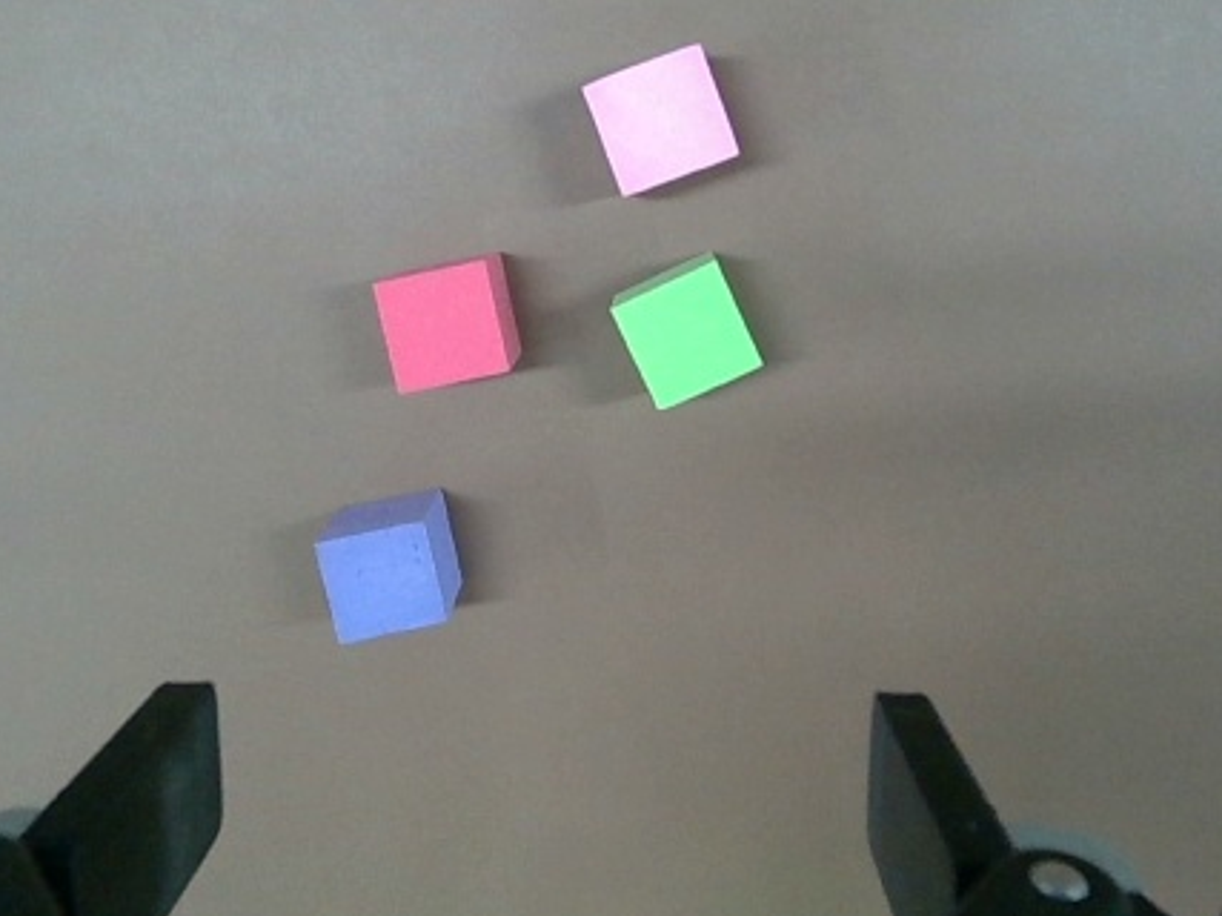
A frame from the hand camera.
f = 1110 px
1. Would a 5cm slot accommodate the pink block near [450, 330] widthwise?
No
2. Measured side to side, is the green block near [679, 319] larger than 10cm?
No
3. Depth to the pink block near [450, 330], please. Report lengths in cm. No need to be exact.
~58cm
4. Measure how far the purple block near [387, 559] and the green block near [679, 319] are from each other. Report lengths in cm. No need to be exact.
~20cm
